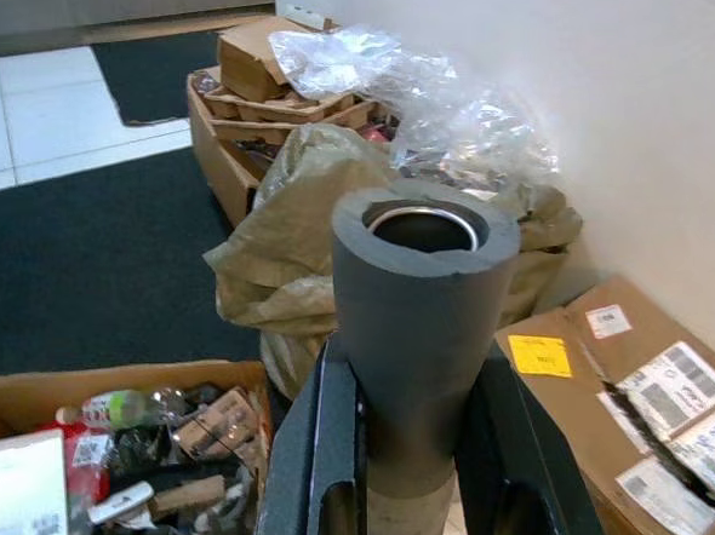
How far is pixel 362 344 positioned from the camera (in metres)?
0.07

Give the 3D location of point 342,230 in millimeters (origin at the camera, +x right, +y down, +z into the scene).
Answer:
(-2, -6, 76)

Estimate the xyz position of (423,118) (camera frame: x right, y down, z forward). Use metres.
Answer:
(0.129, -0.293, 0.949)

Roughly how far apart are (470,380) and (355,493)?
1.03 inches

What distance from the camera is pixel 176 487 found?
2.617ft

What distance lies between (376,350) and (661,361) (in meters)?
0.84

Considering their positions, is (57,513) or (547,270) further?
(547,270)

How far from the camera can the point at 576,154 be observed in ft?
2.75

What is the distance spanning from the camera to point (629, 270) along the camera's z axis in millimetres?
824

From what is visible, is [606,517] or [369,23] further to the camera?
[369,23]

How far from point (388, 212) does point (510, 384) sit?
1.45 inches

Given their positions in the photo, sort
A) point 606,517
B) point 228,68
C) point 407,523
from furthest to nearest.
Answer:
point 228,68
point 606,517
point 407,523

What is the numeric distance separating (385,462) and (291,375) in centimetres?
83.1

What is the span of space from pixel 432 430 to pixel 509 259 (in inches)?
1.25

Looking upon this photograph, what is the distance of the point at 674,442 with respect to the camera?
0.70 m

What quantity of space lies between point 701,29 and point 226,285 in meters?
0.76

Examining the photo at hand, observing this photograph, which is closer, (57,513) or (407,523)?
(407,523)

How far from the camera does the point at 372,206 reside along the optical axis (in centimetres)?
7.8

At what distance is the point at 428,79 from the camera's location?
99.8 cm

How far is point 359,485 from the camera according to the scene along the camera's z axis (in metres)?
0.07

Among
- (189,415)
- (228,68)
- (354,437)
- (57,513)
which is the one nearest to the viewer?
(354,437)

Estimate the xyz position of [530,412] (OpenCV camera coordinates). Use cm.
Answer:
(2.9, 2.4, 8.1)

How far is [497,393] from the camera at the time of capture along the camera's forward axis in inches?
3.21
